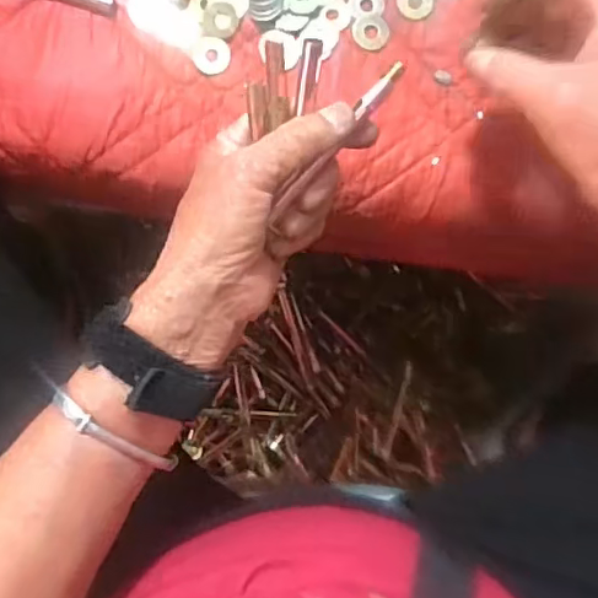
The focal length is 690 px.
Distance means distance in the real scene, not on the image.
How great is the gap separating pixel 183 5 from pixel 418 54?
0.474ft

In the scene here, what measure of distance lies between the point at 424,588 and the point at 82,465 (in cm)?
17.9

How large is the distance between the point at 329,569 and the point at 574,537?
18.85 inches

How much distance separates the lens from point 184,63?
40.0 cm

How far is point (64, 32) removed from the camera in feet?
1.291

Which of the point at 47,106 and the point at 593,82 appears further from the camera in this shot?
the point at 47,106

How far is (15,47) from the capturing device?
1.284 feet

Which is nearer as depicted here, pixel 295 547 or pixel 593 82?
pixel 593 82

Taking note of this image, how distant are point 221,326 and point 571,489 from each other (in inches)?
22.07

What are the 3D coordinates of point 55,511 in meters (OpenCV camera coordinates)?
(-0.108, 0.093, 0.303)

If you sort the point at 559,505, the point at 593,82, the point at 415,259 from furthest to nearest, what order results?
the point at 559,505, the point at 415,259, the point at 593,82

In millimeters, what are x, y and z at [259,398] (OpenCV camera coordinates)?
(-41, 94, 680)

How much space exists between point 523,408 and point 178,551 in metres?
0.497

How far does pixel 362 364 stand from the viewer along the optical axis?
701mm

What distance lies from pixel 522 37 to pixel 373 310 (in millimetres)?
395

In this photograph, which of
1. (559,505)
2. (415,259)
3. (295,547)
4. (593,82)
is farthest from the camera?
(559,505)

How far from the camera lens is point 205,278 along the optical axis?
312 millimetres

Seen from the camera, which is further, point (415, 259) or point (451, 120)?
point (415, 259)

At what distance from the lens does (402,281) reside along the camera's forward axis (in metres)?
0.743

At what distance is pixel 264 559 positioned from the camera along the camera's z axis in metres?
0.375

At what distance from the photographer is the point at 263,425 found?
0.700 meters

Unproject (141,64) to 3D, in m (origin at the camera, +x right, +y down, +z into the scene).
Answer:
(-0.095, -0.142, 0.396)

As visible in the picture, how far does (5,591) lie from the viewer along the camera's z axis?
0.967 feet
